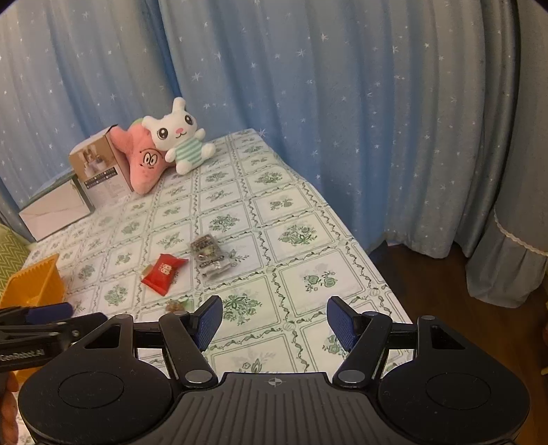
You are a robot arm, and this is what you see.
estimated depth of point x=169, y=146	59 centimetres.
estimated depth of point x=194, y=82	69 centimetres.
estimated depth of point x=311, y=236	37 centimetres.
